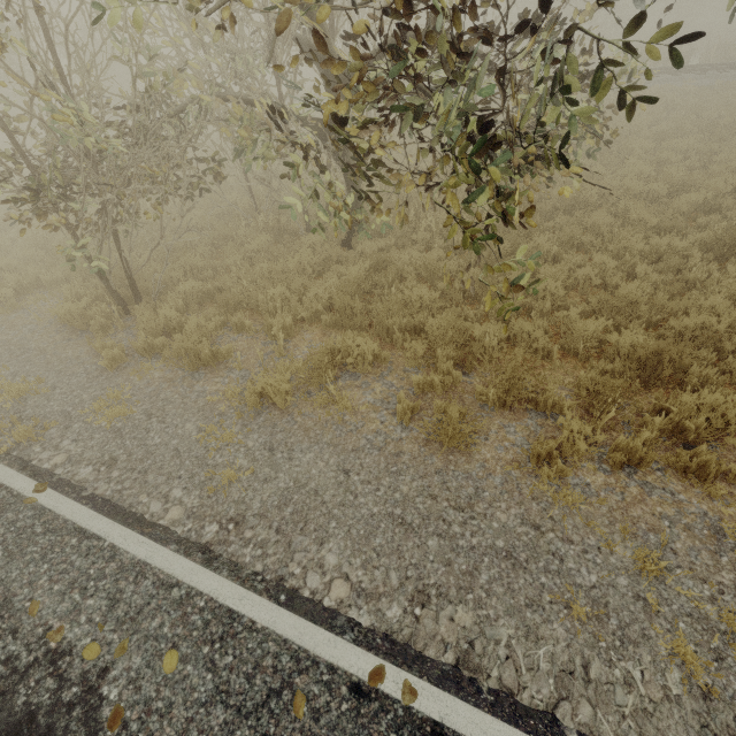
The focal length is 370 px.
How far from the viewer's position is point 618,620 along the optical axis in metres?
2.95

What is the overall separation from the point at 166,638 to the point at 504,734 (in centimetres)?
260

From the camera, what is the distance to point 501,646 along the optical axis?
9.44 ft

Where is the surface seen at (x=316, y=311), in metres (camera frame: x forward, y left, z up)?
(6.72, 0.93, 1.04)

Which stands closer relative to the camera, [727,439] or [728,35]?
[727,439]

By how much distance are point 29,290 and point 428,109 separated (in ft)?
30.5

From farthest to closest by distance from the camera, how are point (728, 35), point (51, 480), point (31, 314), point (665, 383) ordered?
point (728, 35), point (31, 314), point (665, 383), point (51, 480)

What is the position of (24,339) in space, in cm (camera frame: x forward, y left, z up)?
(690, 643, 53)

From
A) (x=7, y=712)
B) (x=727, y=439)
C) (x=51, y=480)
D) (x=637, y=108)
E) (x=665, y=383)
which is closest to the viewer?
(x=7, y=712)

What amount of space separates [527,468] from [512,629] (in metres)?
1.56

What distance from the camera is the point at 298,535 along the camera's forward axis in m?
3.69

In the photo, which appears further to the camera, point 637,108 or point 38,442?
point 637,108

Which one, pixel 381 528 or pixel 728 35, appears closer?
pixel 381 528

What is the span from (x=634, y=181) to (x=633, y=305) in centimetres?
518

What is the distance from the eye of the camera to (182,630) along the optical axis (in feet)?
9.88

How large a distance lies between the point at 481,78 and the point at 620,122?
625 inches

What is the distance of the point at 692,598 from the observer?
118 inches

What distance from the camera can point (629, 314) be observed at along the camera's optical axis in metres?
5.74

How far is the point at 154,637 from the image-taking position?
2.99 m

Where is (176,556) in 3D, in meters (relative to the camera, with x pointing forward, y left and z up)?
(3.50, 1.82, -1.79)

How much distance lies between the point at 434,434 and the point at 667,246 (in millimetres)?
6416

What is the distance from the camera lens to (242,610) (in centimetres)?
310

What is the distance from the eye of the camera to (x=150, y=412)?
5.18m
